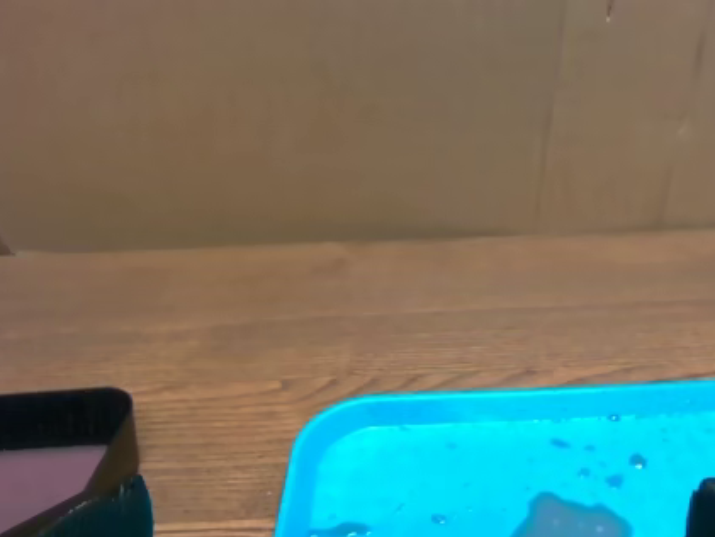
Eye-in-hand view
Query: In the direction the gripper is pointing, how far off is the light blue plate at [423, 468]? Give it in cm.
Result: 17 centimetres
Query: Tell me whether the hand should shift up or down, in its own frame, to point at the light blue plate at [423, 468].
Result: down
